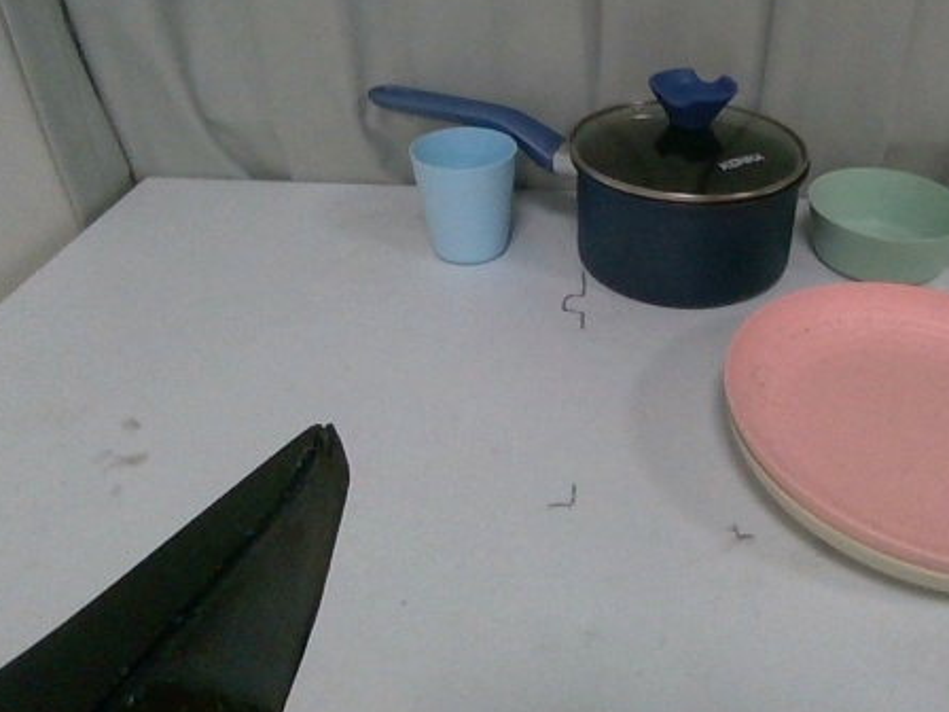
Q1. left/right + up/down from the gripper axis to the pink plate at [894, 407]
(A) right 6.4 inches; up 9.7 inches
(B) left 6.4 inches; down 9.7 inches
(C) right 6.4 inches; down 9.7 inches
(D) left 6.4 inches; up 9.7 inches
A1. (C)

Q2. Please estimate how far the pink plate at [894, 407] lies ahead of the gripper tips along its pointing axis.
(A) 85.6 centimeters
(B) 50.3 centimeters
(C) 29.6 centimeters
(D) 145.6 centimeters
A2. (C)

